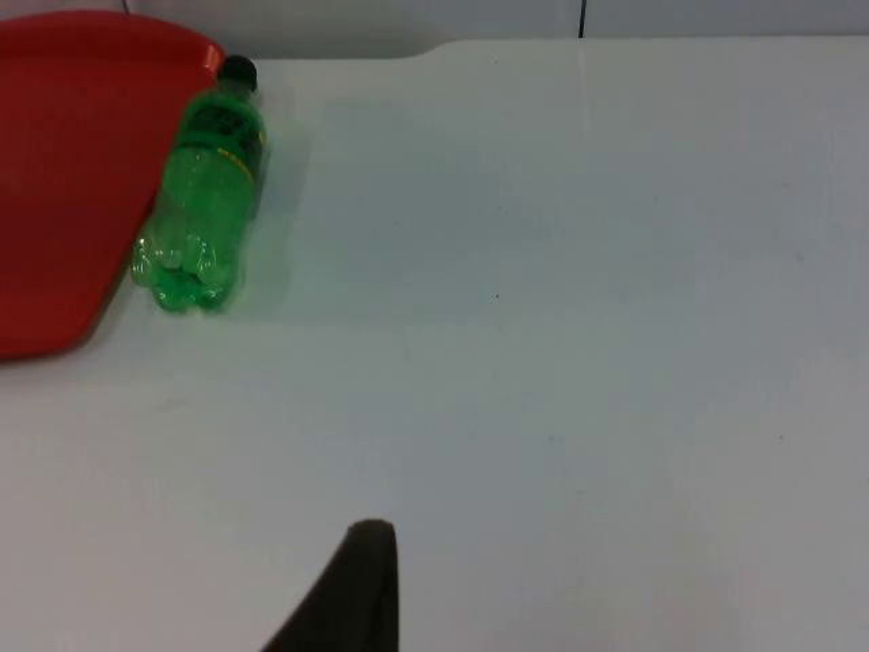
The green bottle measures 62 mm across.
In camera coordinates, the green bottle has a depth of 506 mm.
